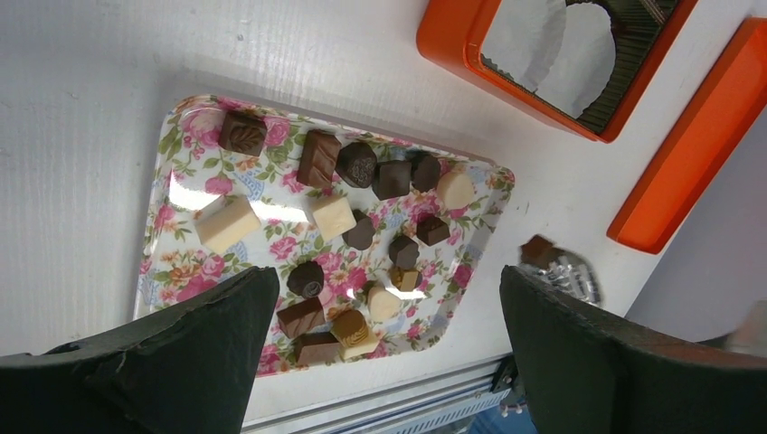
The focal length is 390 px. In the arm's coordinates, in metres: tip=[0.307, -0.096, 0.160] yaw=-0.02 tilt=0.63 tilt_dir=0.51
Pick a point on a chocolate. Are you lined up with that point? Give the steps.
Chocolate: at (320, 145)
Spot straight below the gripper: (269, 147)
Offset right in the picture ≈ 0.028 m
Offset up in the picture ≈ 0.001 m
Picture right, in the arm's axes = (cos(yaw), sin(yaw)) = (cos(-0.02), sin(-0.02)) = (1.000, -0.020)
Picture up, in the arm's axes = (-sin(yaw), cos(yaw)) = (0.020, 1.000)
Move = offset right × picture right + offset up × picture up = 0.028 × (1.000, -0.020) + 0.001 × (0.020, 1.000) = (0.028, 0.000) m
New position = tip + move = (0.307, -0.096) + (0.028, 0.000) = (0.335, -0.096) m
Distance to move = √(0.028² + 0.000²) = 0.028 m
Lined up (within 0.02 m)? 0.028 ≥ 0.02, so no
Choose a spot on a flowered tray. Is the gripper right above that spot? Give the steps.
Flowered tray: at (203, 174)
Spot straight below the gripper: (269, 147)
Offset right in the picture ≈ -0.042 m
Offset up in the picture ≈ -0.009 m
Picture right, in the arm's axes = (cos(yaw), sin(yaw)) = (cos(-0.02), sin(-0.02)) = (1.000, -0.020)
Picture up, in the arm's axes = (-sin(yaw), cos(yaw)) = (0.020, 1.000)
Move = offset right × picture right + offset up × picture up = -0.042 × (1.000, -0.020) + (-0.009) × (0.020, 1.000) = (-0.042, -0.008) m
New position = tip + move = (0.307, -0.096) + (-0.042, -0.008) = (0.265, -0.104) m
Distance to move = √((-0.042)² + (-0.008)²) = 0.043 m
Lined up (within 0.02 m)? 0.043 ≥ 0.02, so no
